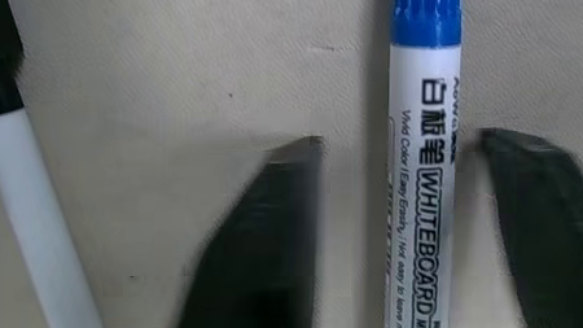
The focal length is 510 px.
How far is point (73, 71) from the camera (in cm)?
9.9
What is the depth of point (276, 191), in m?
0.09
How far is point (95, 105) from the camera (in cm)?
10.1
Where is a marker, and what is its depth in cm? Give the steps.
Pixel: (424, 70)
Endpoints: (389, 128), (456, 130)
Apparent span = √((456 - 389)² + (130 - 128)²) = 67 px
Physical span ≈ 1.3 cm
Depth = focal length · physical span / apparent span = 510 · 1.3 / 67 = 9.9 cm
